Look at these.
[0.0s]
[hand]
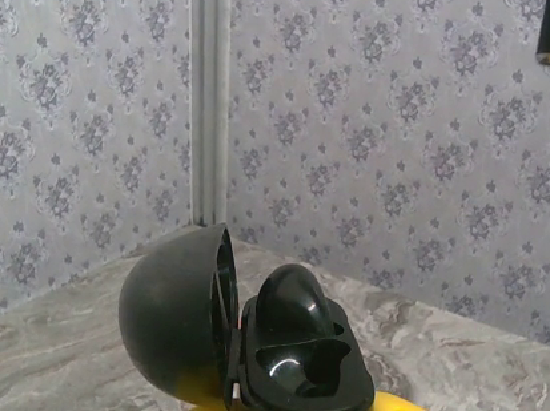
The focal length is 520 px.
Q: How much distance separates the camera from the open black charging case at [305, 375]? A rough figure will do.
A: 8 cm.
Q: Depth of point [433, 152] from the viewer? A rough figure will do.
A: 65 cm.
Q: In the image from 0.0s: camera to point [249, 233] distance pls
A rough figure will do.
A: 85 cm.
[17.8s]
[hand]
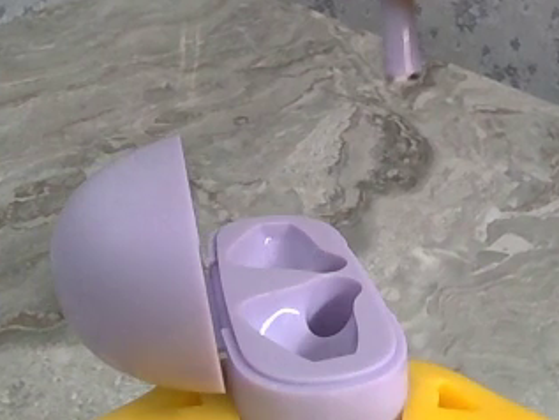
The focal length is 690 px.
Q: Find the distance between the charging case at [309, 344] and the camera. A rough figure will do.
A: 8 cm.
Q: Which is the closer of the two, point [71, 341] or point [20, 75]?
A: Point [71, 341].
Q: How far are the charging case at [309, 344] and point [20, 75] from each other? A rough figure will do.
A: 57 cm.
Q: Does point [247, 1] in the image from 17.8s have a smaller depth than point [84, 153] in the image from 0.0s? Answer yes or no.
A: No.
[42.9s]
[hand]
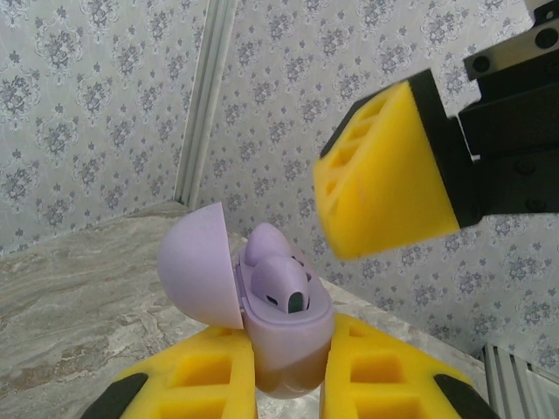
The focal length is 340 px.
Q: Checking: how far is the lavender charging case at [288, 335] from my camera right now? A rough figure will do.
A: 7 cm.
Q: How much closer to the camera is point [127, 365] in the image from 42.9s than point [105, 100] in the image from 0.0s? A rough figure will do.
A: 26 cm.
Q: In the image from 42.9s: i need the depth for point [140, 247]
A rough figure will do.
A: 61 cm.
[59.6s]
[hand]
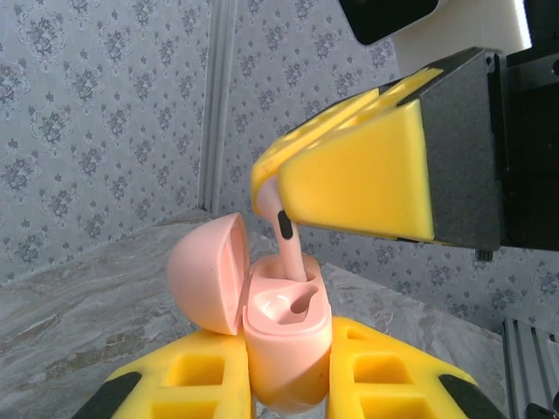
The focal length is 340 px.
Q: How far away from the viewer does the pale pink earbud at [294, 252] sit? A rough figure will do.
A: 9 cm.
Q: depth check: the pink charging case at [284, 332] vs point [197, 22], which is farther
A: Point [197, 22].
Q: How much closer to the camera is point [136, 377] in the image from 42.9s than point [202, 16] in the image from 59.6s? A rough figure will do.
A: 66 cm.
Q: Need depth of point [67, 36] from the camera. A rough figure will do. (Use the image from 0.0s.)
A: 59 cm.
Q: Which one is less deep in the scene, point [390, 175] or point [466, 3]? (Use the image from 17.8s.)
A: Point [390, 175].
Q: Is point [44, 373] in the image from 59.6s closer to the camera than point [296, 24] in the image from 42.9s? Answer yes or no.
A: Yes.
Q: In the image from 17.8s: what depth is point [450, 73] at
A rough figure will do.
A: 68 cm.
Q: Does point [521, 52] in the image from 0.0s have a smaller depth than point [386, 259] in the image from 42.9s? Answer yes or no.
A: Yes.
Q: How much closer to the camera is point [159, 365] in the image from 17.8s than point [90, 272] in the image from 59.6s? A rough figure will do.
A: 51 cm.
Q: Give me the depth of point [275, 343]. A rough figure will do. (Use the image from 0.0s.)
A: 8 cm.
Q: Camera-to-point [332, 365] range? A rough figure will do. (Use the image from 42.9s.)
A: 7 cm.
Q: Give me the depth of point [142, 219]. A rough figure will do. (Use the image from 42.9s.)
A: 69 cm.
